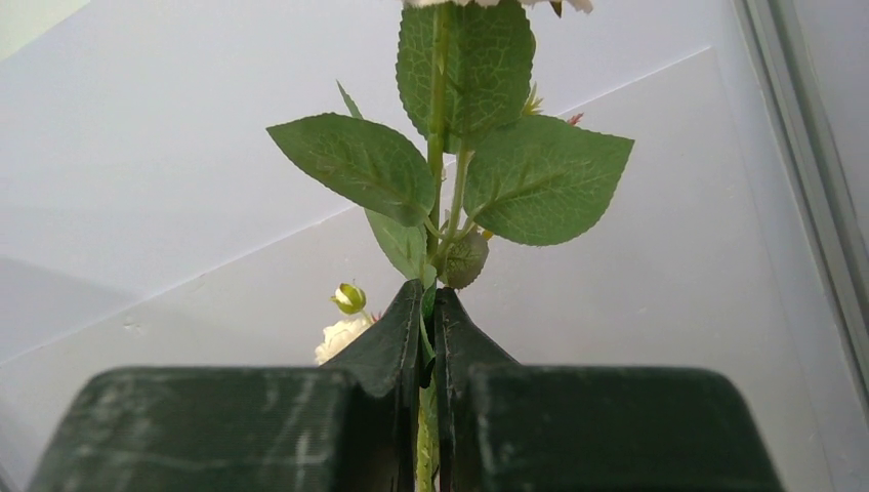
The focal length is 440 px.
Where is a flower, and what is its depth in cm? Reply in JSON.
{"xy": [339, 333], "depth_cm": 39.7}
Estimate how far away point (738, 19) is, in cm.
43.5
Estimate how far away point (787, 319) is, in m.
0.500
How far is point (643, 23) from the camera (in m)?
0.449
